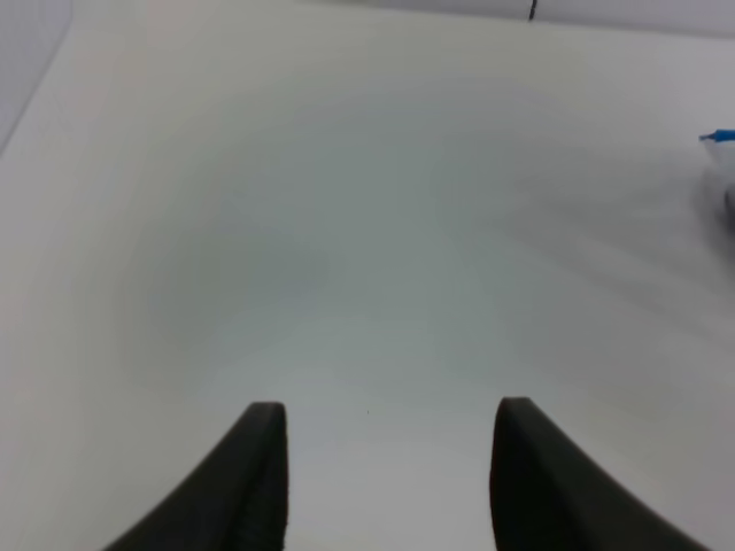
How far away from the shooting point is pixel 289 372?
16.43 inches

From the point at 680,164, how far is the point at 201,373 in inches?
14.63

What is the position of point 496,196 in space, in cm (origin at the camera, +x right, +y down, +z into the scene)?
(9.4, -5.4, 50.2)

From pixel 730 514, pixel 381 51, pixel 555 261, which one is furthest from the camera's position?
pixel 381 51

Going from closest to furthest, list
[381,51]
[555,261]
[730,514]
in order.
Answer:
[730,514] < [555,261] < [381,51]

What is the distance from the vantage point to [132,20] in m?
0.650

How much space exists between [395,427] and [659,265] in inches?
8.25

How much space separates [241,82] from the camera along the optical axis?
0.590m

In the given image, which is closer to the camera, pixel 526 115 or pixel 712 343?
pixel 712 343

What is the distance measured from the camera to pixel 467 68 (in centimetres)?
59.5

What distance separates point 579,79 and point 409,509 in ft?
1.274

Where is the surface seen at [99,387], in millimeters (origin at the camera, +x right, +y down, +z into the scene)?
(-156, 68, 413)

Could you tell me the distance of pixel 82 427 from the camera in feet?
1.303

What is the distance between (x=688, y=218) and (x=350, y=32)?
32.9cm

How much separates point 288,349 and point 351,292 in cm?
5.7

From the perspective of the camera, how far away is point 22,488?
0.375m

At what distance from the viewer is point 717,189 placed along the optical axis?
0.503 m

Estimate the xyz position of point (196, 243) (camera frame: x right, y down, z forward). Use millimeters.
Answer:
(-116, -19, 480)

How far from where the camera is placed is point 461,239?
478mm

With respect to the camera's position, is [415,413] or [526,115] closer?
[415,413]

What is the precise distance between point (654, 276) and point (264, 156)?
289 millimetres

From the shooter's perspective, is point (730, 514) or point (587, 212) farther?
point (587, 212)

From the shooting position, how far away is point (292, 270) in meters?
0.465
